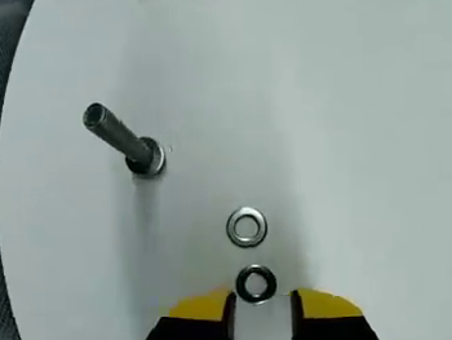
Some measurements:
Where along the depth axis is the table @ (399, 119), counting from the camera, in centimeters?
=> approx. 14.9 cm
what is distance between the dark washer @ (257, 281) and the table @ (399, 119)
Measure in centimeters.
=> approx. 12.6 cm
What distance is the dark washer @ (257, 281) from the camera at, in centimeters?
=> approx. 12.8 cm
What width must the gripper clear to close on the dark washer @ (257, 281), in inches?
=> approx. 0.8 in
